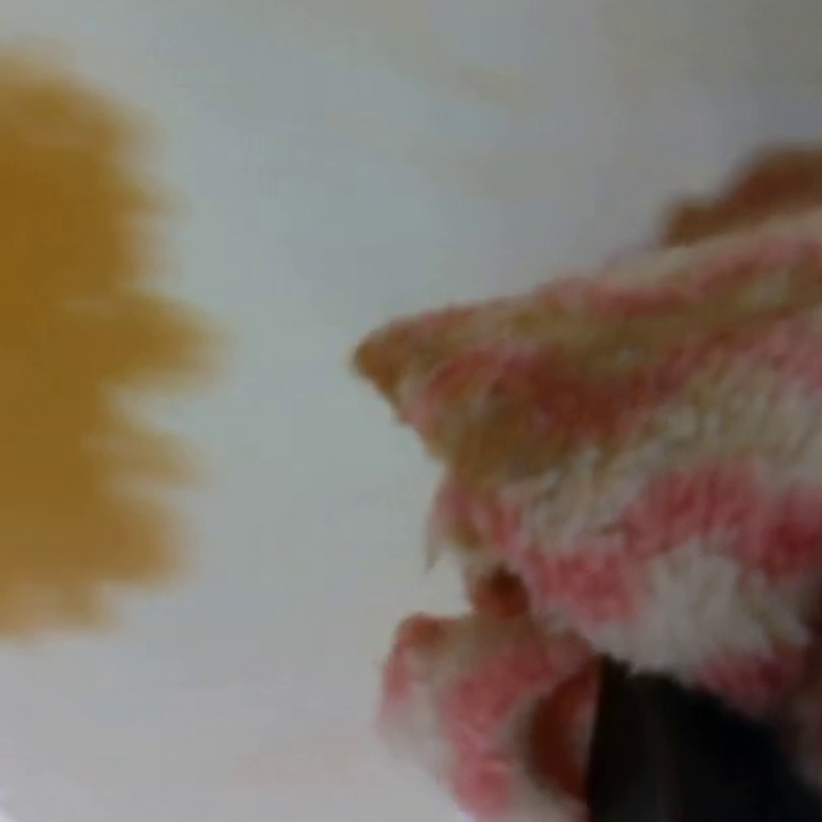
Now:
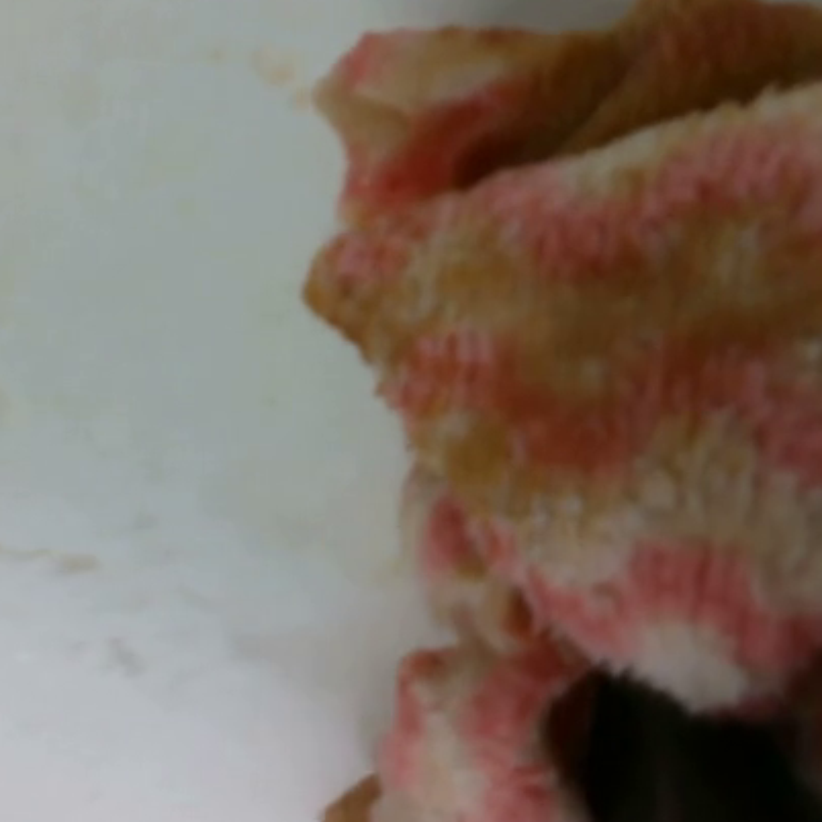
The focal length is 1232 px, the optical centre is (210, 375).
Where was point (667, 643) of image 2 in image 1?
moved
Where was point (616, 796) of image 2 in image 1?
on the gripper
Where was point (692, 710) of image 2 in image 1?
on the gripper
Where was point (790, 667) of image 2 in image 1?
on the gripper
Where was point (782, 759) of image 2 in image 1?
on the gripper
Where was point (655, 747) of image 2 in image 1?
on the gripper
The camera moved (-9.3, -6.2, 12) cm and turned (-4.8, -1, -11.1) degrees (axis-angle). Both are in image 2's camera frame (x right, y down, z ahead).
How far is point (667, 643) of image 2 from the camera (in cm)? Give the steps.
Same point in image 1: it moved, so can't triangulate
Depth by eye ~ 9.6 cm
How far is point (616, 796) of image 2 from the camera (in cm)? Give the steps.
Same point in image 1: it moves with the camera, so can't triangulate
Depth by eye ~ 11.5 cm
